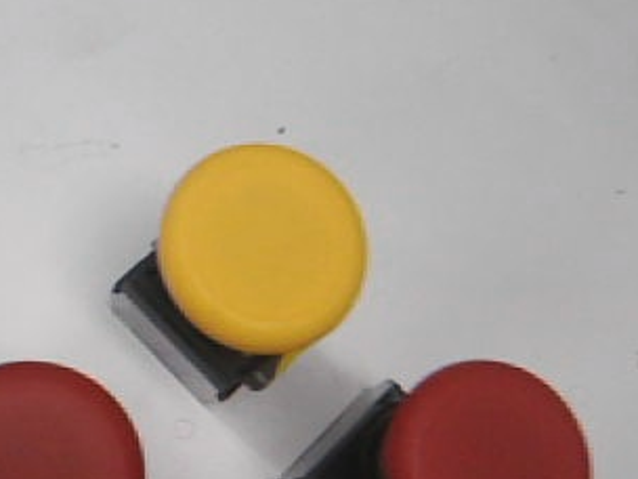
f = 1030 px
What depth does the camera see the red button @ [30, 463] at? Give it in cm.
17.0 centimetres
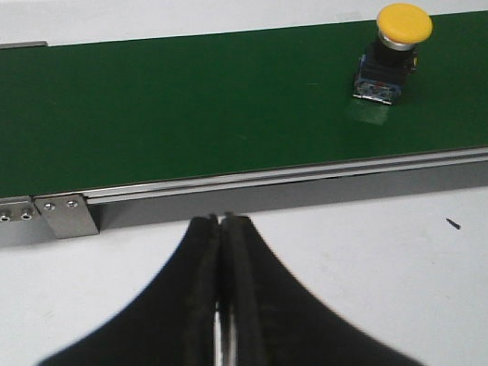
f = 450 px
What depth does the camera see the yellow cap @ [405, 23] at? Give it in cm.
32.5 centimetres
